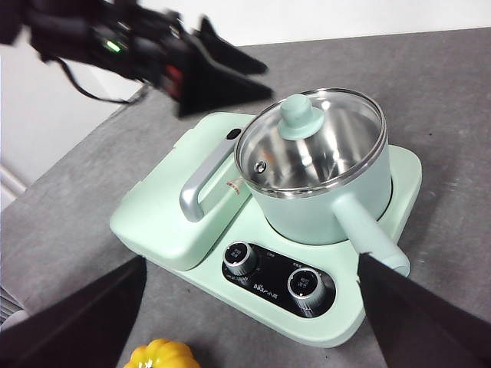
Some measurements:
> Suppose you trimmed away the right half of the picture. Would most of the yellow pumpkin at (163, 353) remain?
yes
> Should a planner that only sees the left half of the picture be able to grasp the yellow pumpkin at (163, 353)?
yes
